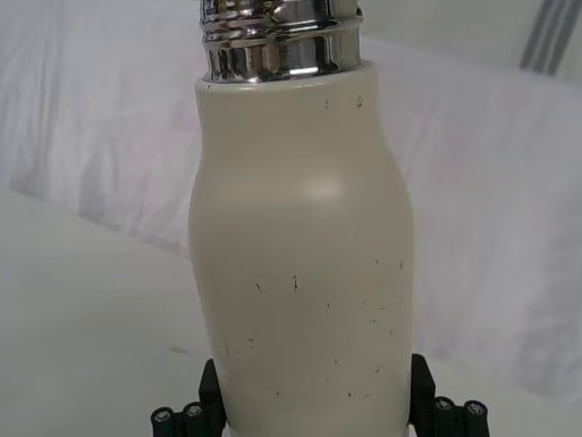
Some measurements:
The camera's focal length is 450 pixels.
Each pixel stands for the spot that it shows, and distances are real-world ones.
Prompt: how far is it the spot at pixel (x=472, y=85) to the spot at pixel (x=495, y=378)
Response: 34.0 cm

Prompt: Depth estimate for the spot at pixel (x=472, y=85), please.
Response: 47.4 cm

Prompt: please estimate depth for the spot at pixel (x=495, y=378)
Response: 52.3 cm

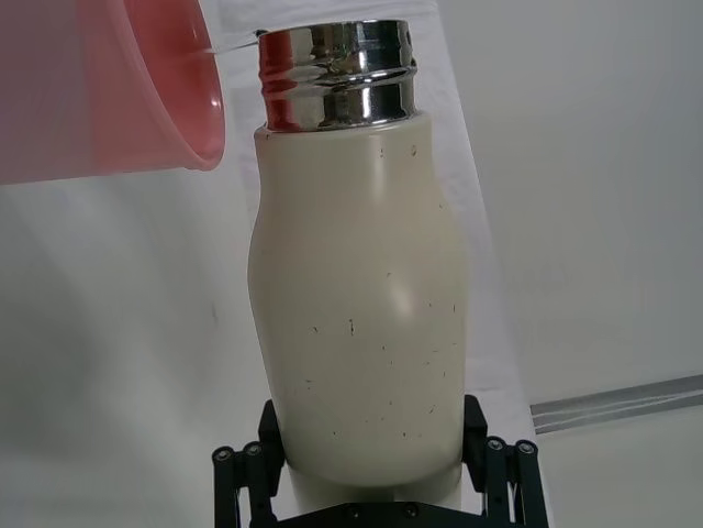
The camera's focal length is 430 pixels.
Prompt: how far is it the spot at pixel (x=653, y=132) to the spot at pixel (x=58, y=103)
Response: 88.7 cm

Prompt: Depth estimate for the spot at pixel (x=131, y=98), please.
Response: 9.0 cm

Prompt: please estimate depth for the spot at pixel (x=282, y=143)
Response: 11.1 cm

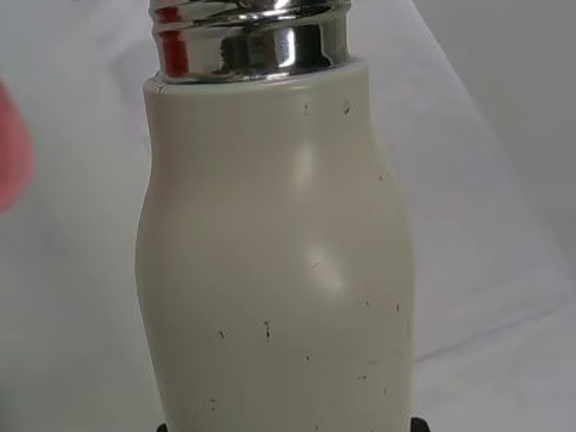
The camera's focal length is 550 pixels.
Prompt: how far is it the spot at pixel (x=169, y=224) to the spot at pixel (x=20, y=222)
Response: 20.0 cm

Prompt: Depth estimate for the spot at pixel (x=540, y=264), please.
Response: 52.5 cm

Prompt: please estimate depth for the spot at pixel (x=270, y=373)
Response: 12.1 cm

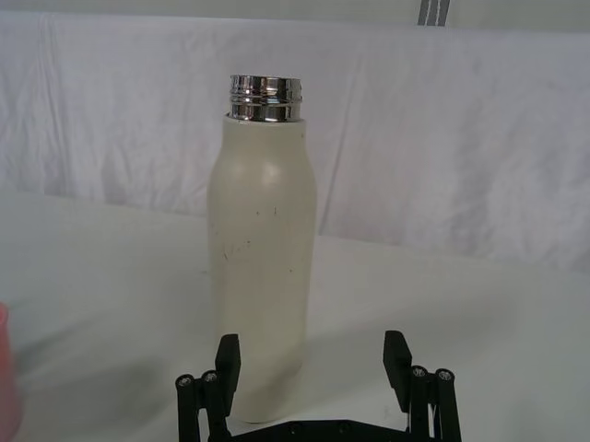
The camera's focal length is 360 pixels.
Prompt: how far is it the spot at pixel (x=205, y=70) to the spot at pixel (x=249, y=81)
Response: 45.2 cm

Prompt: Depth estimate for the spot at pixel (x=205, y=70), please.
Response: 57.8 cm

Prompt: please estimate depth for the spot at pixel (x=159, y=119)
Response: 62.3 cm

